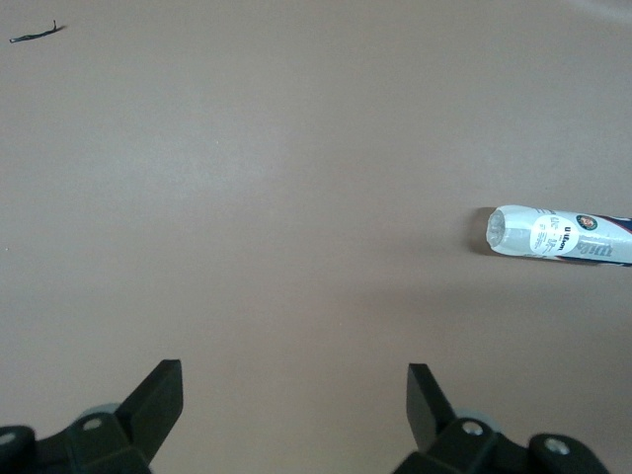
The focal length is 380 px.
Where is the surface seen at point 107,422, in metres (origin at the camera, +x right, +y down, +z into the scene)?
(-0.059, 0.050, 0.105)

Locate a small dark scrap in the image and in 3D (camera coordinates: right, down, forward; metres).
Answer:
[35,36], at (-0.431, -0.311, 0.577)

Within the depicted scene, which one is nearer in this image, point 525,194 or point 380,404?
point 525,194

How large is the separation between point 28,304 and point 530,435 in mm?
874

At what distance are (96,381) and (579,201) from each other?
2.780 feet

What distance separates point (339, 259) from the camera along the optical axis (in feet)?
2.021

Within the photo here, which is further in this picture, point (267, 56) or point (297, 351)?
point (297, 351)

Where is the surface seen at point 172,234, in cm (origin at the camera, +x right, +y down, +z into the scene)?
(-23.5, -1.1, 61.2)

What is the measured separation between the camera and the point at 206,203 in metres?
0.607

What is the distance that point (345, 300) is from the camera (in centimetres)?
62.4

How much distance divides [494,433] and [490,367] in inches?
23.81

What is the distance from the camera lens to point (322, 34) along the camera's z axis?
577 millimetres

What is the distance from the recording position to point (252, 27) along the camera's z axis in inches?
22.66

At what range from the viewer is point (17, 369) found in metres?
0.638

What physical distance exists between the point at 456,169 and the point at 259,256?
0.341 metres

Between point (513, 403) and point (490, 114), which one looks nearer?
point (490, 114)

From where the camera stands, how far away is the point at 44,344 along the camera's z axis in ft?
2.077

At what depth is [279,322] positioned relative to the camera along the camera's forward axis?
2.061 ft
